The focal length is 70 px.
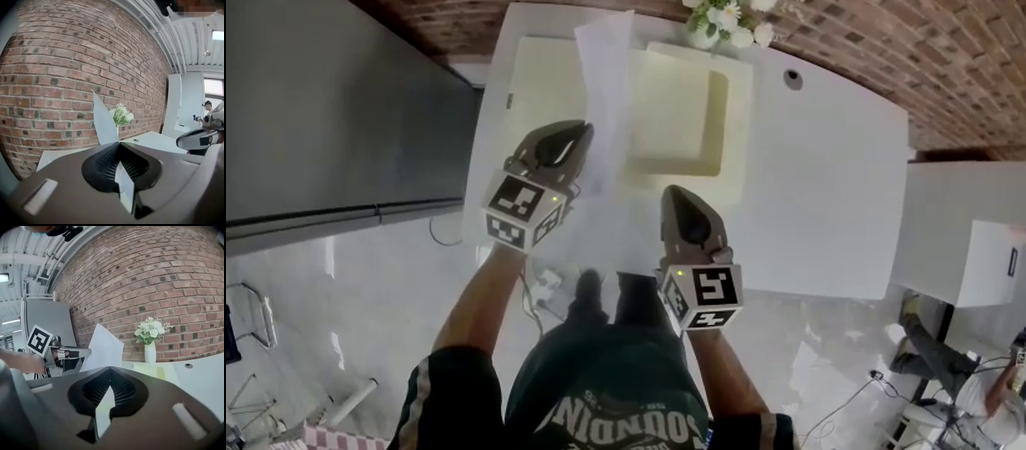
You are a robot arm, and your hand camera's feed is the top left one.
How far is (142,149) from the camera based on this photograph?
0.07 metres

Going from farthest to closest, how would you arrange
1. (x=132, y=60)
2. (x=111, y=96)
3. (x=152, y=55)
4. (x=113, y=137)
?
(x=152, y=55) > (x=132, y=60) > (x=111, y=96) > (x=113, y=137)

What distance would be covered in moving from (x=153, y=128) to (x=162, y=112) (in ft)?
1.49

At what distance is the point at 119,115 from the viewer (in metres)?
0.36

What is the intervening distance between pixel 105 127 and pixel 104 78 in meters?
0.39

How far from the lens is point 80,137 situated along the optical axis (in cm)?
39.8

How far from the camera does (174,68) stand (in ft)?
4.40

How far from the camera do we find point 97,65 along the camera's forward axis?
37.8 centimetres

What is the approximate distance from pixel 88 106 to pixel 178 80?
1635mm

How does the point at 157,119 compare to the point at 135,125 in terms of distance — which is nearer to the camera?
the point at 135,125

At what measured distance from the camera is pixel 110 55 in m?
0.40

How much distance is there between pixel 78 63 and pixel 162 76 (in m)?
1.36

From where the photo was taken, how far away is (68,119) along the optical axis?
1.156ft

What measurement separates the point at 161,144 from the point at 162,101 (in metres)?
0.87

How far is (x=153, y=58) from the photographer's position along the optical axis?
2.330 ft

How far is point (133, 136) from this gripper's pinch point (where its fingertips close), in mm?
661

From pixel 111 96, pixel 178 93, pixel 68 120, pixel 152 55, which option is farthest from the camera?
pixel 178 93

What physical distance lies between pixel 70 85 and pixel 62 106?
11.9 centimetres

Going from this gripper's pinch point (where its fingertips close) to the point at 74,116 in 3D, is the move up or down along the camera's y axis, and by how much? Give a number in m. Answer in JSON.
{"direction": "up", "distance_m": 0.028}

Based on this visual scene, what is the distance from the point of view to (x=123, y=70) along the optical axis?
486mm

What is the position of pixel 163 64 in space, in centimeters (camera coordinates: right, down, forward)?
(101.5, -99.2, 93.4)

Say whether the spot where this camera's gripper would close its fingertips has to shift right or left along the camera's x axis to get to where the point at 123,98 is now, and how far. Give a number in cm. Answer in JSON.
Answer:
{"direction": "right", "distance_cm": 7.2}

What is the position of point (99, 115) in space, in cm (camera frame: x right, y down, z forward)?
(-2.6, 0.8, 13.9)

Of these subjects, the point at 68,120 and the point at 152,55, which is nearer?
the point at 68,120

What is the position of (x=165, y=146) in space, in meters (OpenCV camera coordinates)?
(0.494, 0.339, 0.465)

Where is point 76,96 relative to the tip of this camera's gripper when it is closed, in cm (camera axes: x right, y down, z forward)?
(-22.4, -13.7, 24.8)

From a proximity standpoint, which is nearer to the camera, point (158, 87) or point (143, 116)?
point (143, 116)
